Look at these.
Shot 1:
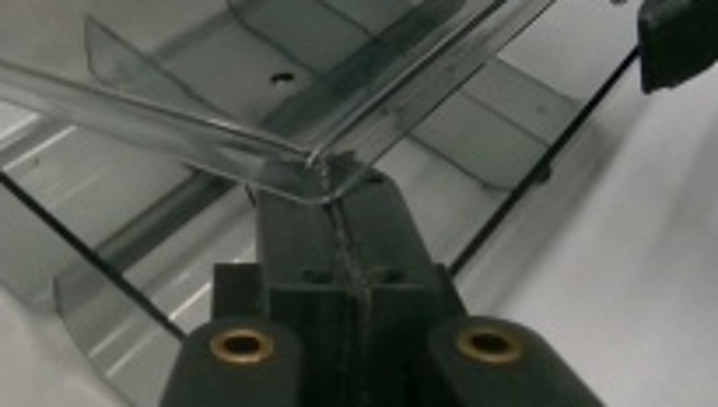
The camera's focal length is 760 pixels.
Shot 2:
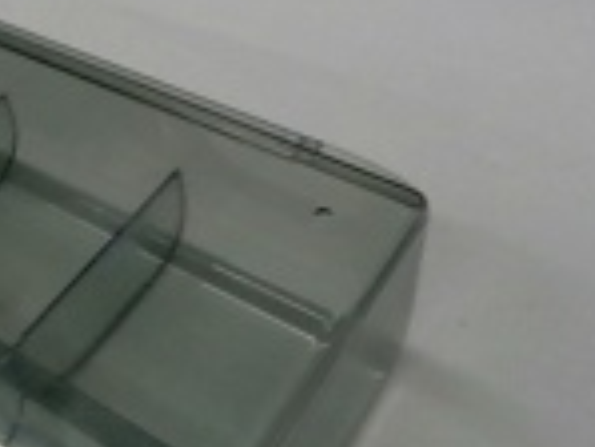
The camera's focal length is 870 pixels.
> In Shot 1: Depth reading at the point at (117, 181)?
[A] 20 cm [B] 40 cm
[A]
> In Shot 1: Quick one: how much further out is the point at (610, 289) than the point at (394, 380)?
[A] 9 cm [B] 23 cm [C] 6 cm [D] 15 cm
[D]
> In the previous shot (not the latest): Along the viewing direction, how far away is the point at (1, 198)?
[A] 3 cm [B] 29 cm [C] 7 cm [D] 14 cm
[D]
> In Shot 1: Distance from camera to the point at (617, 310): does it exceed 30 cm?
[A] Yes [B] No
[B]
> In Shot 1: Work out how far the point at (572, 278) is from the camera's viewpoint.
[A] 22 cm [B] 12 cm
[A]
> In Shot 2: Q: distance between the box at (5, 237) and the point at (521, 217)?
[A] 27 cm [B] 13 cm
[B]
